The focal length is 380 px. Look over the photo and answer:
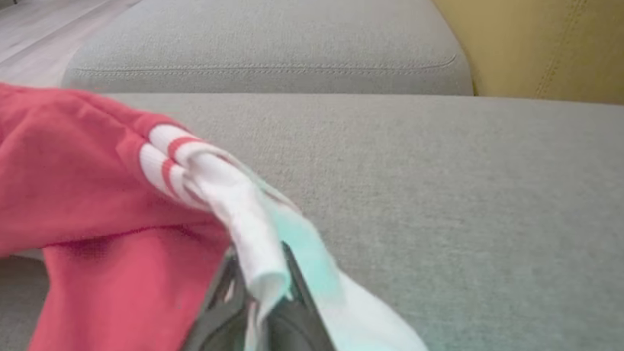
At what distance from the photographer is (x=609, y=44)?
1.264 feet

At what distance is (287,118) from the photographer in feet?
0.85

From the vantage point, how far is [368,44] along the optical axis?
1.575ft

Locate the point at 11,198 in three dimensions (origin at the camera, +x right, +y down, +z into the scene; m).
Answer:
(-0.096, 0.006, 0.107)

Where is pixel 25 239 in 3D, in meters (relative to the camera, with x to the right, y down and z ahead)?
(-0.093, 0.020, 0.109)

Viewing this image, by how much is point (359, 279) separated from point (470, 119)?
0.16 meters

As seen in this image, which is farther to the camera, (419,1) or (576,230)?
(419,1)

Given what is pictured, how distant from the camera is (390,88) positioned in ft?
1.53

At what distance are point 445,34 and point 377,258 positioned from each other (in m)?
0.46

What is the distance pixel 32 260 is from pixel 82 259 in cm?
5.1

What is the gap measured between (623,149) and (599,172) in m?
0.04

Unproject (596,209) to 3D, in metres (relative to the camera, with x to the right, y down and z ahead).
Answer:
(0.126, 0.016, 0.184)

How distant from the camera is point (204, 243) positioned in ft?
0.41

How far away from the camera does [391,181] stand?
0.635 feet

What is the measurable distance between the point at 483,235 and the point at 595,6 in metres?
0.33

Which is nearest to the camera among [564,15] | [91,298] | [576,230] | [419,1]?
[91,298]

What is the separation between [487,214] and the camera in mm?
175

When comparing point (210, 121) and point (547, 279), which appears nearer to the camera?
point (547, 279)

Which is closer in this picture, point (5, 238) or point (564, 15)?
point (5, 238)

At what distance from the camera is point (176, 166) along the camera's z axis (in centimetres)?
10.2

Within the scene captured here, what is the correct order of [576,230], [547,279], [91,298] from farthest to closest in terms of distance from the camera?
1. [576,230]
2. [547,279]
3. [91,298]

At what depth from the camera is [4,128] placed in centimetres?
11.5

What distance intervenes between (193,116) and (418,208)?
16.6 centimetres
